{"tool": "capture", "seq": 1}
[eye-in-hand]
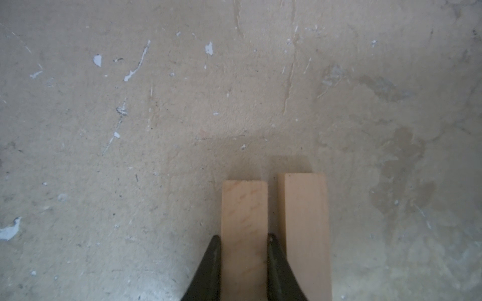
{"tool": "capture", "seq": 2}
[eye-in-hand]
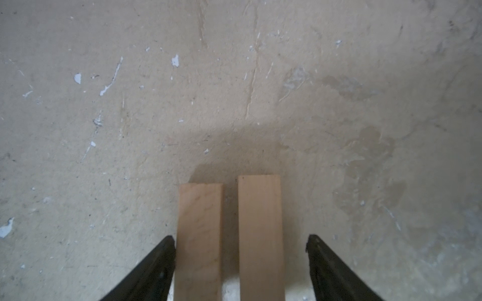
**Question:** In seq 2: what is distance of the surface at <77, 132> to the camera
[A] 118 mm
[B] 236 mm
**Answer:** A

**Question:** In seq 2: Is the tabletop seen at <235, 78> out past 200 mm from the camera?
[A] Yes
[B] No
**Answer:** B

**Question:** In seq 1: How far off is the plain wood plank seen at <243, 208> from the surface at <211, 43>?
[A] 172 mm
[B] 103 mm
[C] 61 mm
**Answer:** B

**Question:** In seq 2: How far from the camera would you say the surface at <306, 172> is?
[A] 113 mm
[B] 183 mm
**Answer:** A

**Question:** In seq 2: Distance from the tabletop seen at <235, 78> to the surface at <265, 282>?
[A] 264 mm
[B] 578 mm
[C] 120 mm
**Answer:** C

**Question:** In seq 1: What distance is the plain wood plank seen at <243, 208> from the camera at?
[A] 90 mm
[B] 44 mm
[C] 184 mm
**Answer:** A

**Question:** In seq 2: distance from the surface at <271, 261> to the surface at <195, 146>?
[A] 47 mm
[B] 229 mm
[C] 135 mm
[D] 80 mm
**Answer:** D

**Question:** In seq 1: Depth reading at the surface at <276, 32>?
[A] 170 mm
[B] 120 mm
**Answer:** B

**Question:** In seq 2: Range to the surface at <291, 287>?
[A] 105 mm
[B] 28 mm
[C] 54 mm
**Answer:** A

